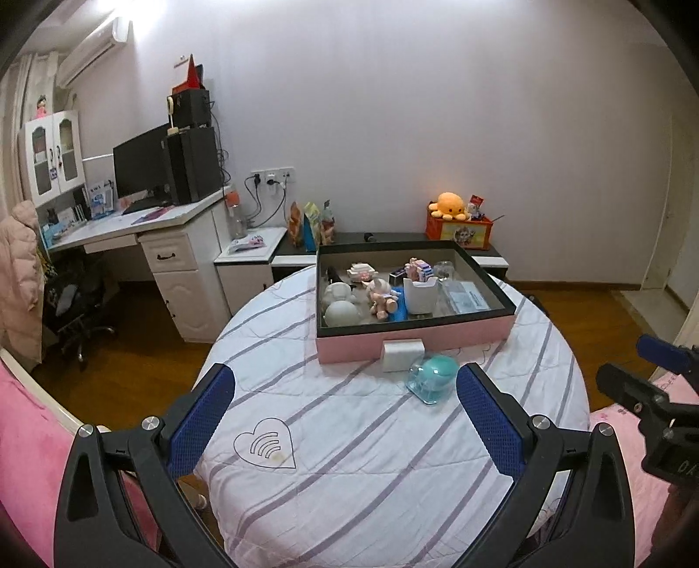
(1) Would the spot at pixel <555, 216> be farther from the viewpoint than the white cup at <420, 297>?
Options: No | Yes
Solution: Yes
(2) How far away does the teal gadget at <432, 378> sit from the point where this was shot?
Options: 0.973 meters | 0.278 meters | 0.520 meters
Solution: 0.278 meters
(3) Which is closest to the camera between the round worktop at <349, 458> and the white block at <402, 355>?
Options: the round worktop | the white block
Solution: the round worktop
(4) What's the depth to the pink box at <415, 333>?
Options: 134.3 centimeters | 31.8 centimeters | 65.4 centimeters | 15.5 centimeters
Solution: 31.8 centimeters
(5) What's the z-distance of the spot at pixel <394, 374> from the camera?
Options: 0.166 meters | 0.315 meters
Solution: 0.315 meters
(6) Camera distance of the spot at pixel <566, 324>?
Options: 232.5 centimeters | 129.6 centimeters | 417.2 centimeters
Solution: 129.6 centimeters
